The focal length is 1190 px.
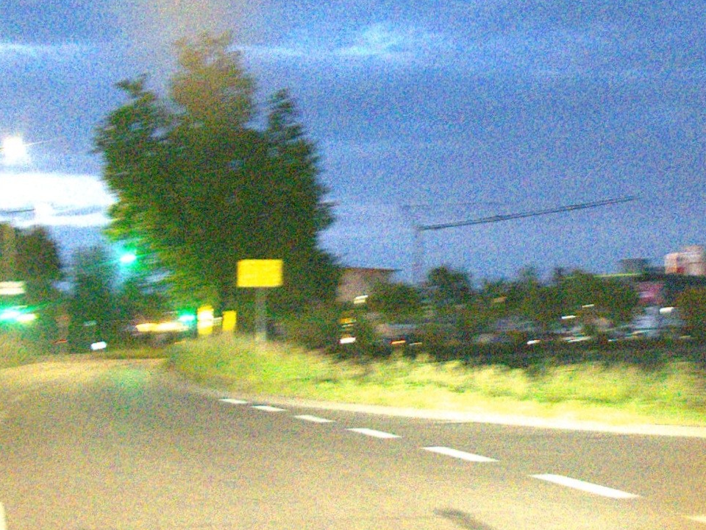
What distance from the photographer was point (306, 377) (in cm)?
2597

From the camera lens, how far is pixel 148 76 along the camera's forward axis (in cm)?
4376

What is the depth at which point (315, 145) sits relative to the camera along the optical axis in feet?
134

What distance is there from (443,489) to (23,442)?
7.32 m

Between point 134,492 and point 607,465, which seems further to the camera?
point 607,465

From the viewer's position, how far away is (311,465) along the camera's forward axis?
41.3 ft

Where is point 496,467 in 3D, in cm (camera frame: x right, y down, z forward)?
(146, 197, 1200)

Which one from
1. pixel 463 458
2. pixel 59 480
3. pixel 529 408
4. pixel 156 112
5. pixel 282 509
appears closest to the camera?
pixel 282 509

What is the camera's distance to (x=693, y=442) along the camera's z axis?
14019mm

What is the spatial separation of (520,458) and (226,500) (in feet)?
12.4

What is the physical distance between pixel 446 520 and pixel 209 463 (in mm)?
4681

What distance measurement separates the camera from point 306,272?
148ft

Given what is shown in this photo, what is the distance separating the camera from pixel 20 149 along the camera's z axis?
1886 inches

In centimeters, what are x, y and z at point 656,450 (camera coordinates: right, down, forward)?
(345, 200, 1324)

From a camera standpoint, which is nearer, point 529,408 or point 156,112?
point 529,408

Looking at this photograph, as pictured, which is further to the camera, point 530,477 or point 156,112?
point 156,112

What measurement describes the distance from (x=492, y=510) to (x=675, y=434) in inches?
253

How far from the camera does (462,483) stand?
10814 millimetres

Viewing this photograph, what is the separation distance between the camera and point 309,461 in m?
13.0

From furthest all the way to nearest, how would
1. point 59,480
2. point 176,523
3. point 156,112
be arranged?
1. point 156,112
2. point 59,480
3. point 176,523

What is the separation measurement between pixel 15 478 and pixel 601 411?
8070 millimetres

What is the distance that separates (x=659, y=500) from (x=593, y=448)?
3890 mm

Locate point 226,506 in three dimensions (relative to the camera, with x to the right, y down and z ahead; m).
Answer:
(-1.04, 1.90, 9.85)
